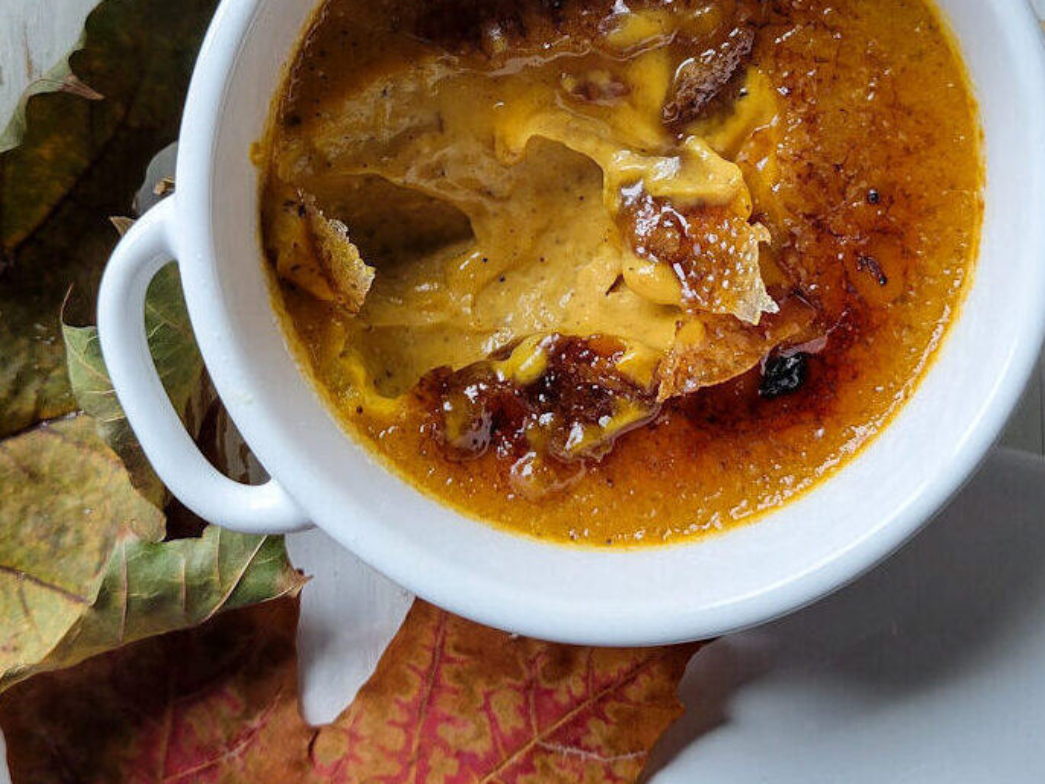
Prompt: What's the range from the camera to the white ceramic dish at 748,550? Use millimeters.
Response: 318 mm

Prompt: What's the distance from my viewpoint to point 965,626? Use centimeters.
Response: 35.3 cm

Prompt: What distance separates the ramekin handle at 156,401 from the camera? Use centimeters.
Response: 31.4 cm

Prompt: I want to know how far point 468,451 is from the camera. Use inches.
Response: 12.7 in

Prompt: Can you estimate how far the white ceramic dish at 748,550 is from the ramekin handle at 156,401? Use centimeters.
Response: 7.7 cm

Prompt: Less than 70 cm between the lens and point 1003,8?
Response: Yes

